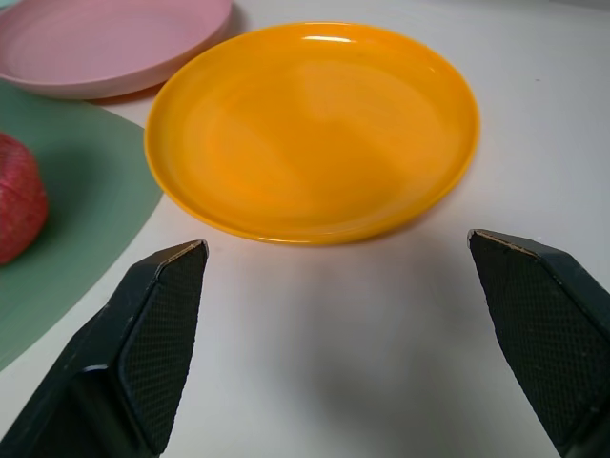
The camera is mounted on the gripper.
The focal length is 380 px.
Which one is more distant from the lens: point (x=235, y=179) or point (x=242, y=410)? Format: JSON
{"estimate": "point (x=235, y=179)"}
What is the distance between point (x=242, y=410) and point (x=407, y=150), measured point to point (mm)? Format: JSON
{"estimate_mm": 165}
How far away does point (x=407, y=150) sit from the point where this was shot (mm)? Format: JSON
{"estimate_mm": 223}
how far point (x=373, y=196) from point (x=473, y=133)
I need it in mm. Format: JSON
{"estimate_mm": 72}
By how much does the camera's distance to point (x=473, y=133) exceed its distance to point (x=170, y=323) (mm)? Format: JSON
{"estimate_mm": 142}
the depth at point (x=450, y=179) (mm)? Format: JSON
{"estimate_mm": 199}
How far is point (x=373, y=196) from where the picture was taken (mm)? Format: JSON
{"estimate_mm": 204}
How far do you reckon point (x=170, y=323) is from point (x=235, y=179) (mm)? Format: JSON
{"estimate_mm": 153}
